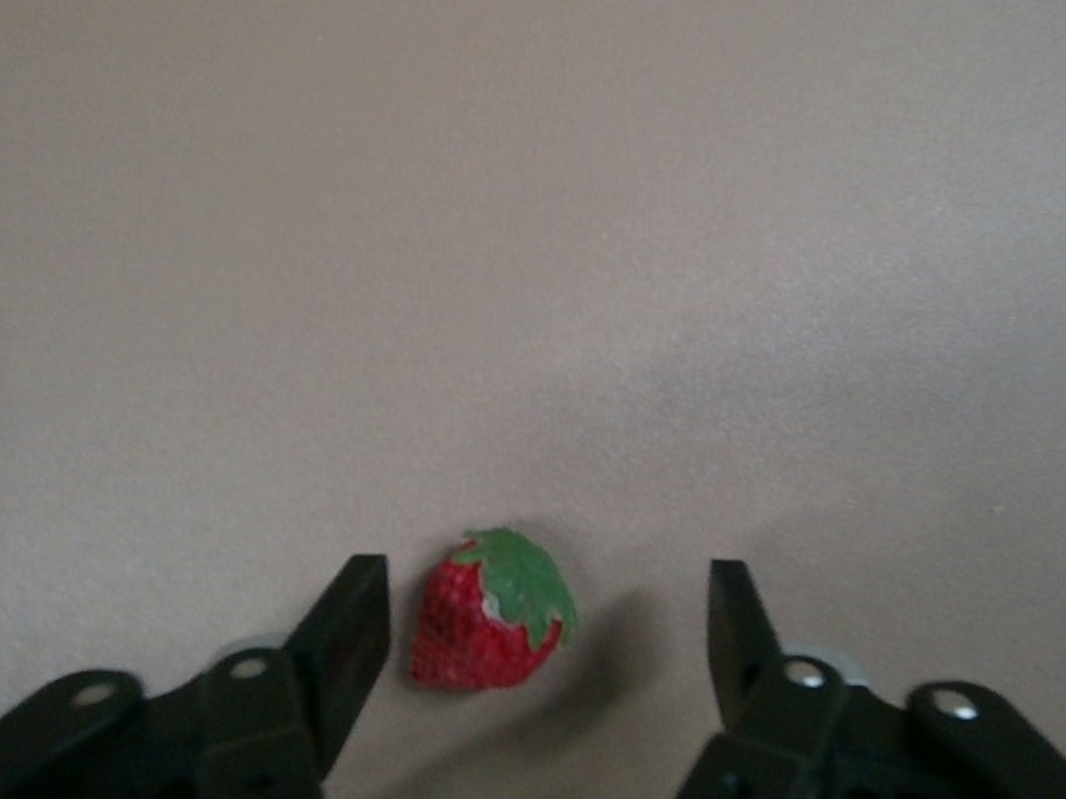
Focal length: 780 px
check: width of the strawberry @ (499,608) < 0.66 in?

no

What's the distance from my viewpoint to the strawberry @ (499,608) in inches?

I'd estimate 6.0 in.

